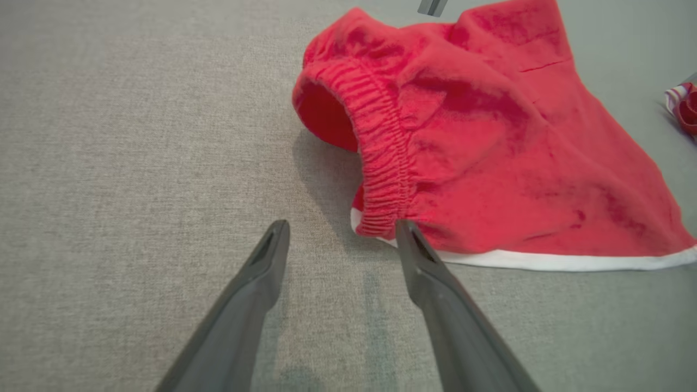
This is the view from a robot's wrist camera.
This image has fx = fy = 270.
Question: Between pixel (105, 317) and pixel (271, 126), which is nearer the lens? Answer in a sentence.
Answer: For pixel (271, 126) versus pixel (105, 317), closer to the camera is pixel (105, 317).

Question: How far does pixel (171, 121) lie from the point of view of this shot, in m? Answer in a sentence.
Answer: The camera sees pixel (171, 121) at a depth of 0.160 metres.

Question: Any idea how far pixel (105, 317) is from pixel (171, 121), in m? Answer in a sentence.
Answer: The estimated distance from pixel (171, 121) to pixel (105, 317) is 0.112 metres.

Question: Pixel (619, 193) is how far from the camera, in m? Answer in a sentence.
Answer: The image puts pixel (619, 193) at a depth of 0.167 metres.

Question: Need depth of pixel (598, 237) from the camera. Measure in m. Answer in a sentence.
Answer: The depth at pixel (598, 237) is 0.174 metres.

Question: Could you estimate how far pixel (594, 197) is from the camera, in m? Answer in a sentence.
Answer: Pixel (594, 197) is at a depth of 0.168 metres.

